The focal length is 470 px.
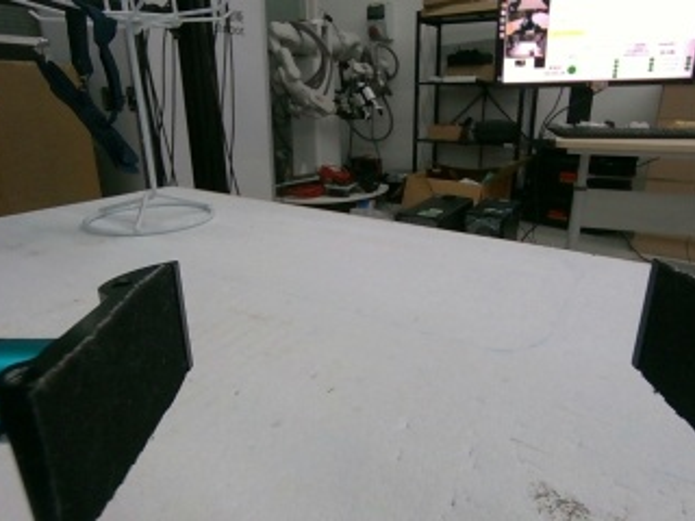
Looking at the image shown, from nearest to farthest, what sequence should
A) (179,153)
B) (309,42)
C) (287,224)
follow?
(287,224)
(179,153)
(309,42)

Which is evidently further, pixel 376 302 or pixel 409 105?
pixel 409 105

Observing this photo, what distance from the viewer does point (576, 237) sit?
5.612ft

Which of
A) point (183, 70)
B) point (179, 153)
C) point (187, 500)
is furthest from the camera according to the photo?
point (179, 153)

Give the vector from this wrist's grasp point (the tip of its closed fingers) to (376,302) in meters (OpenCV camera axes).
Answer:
(0.008, 0.022, 0.204)

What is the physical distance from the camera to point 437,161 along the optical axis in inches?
130.57

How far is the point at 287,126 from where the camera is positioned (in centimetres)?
298.2

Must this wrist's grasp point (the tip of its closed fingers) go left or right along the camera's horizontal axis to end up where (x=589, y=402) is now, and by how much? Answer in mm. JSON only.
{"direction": "right", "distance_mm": 98}

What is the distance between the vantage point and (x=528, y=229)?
102.91 inches

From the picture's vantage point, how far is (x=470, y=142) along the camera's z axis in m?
2.94

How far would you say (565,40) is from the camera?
1.49 m

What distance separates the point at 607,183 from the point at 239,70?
6.227 feet

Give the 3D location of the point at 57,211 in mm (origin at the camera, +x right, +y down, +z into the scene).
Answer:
(-355, -60, 586)

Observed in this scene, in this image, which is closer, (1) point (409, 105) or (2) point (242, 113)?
(2) point (242, 113)

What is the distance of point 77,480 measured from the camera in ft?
0.19

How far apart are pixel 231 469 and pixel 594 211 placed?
1771mm

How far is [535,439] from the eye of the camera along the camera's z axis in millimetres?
189

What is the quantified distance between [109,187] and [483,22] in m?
2.38

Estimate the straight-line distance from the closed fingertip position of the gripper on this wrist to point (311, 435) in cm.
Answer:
11.0

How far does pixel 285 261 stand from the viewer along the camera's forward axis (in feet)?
1.30

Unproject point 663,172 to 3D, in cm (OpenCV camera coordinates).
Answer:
(143.9, -40.0, 209.2)

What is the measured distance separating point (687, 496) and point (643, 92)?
2.90 metres

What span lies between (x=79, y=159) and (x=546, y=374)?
207.4 cm

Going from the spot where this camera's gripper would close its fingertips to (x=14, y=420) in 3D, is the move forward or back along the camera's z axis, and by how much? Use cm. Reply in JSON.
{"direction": "back", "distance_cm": 6.1}

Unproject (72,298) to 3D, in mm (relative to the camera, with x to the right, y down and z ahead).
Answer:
(-192, 27, 334)

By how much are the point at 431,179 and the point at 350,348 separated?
97.73 inches
